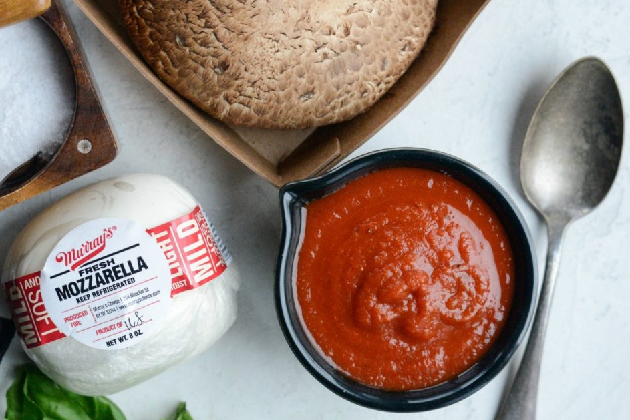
The red tomato sauce @ x=404, y=277 is approximately 7.7 centimetres in width.
In reality, the mozzarella cheese package @ x=118, y=284 is 7.7 centimetres wide.
